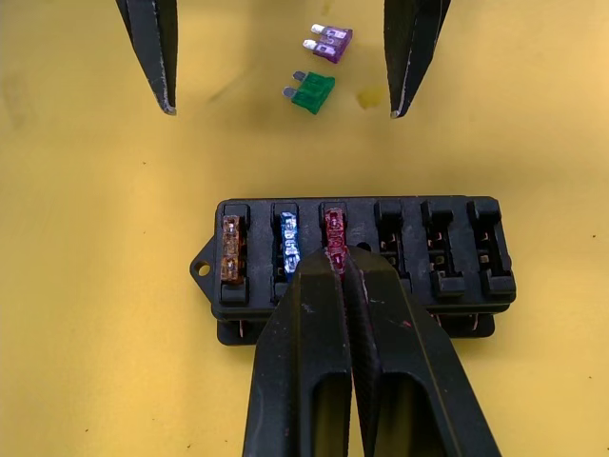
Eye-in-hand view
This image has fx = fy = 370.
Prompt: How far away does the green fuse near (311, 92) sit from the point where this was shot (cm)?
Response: Close to 15.9 cm.

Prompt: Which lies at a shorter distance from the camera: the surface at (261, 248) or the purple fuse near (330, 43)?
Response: Pretty sure it's the surface at (261, 248).

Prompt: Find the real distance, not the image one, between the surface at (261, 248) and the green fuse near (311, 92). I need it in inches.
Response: About 3.2 in apart.

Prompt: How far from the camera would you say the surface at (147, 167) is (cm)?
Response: The camera is 14.7 cm from the surface at (147, 167).

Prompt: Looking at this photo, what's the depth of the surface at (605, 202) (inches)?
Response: That's 5.9 in.

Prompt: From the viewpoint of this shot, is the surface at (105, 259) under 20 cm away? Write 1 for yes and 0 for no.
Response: 1

